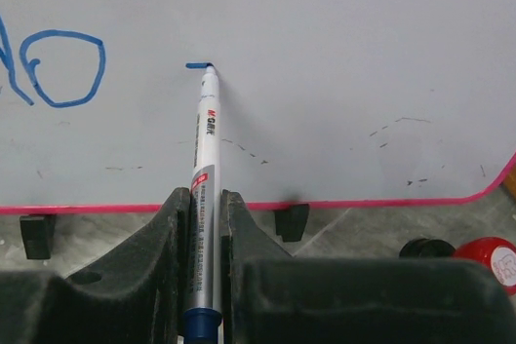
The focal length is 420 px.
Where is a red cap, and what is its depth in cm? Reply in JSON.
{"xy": [490, 250], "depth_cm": 25.1}
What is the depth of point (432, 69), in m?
0.23
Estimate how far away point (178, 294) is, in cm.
10.7
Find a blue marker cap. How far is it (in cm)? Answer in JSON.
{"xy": [202, 319], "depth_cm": 10.3}
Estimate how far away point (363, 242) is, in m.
0.31
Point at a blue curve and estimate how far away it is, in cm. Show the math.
Pixel: (30, 63)
Edge pixels: (23, 68), (104, 68)
Apparent span = 104 − 23 = 81 px
Real span ≈ 3.6 cm
Distance = focal length × real span / apparent span = 420 × 3.6 / 81 = 18.7 cm
